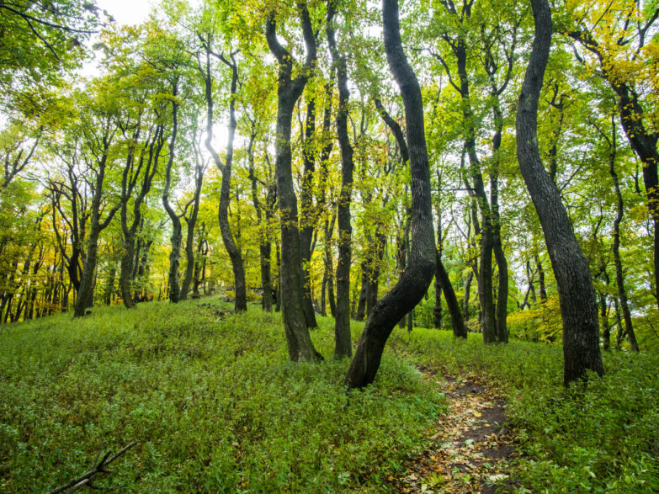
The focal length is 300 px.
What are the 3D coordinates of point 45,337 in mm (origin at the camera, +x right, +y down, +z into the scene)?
(-9905, 3145, 10737)

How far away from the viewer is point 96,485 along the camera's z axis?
3.50 m

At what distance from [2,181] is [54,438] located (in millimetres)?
21504

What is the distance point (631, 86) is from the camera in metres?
10.0

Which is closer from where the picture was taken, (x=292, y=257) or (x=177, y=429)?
(x=177, y=429)

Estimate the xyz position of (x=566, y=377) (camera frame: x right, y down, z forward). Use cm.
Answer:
(458, 251, 566)

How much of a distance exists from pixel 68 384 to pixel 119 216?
83.6 ft

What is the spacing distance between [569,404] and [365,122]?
61.6 ft

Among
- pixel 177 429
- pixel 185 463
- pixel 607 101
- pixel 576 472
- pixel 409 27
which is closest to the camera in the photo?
pixel 576 472

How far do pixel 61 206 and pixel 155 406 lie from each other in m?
31.2

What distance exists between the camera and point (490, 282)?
12954 millimetres

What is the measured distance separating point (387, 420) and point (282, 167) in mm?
6517

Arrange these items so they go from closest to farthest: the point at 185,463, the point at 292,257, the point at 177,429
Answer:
the point at 185,463 → the point at 177,429 → the point at 292,257

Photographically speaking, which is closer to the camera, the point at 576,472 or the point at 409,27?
the point at 576,472

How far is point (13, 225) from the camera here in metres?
16.9

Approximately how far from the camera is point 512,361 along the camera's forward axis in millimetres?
8421

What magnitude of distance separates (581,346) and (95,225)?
20825mm

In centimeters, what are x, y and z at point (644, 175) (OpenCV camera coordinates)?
(1091, -247, 1010)

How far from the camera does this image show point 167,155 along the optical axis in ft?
65.8

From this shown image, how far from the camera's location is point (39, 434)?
4337 millimetres

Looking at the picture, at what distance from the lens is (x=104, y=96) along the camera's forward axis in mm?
15910

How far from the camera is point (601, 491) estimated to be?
2.60 metres

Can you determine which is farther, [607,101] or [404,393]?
[607,101]
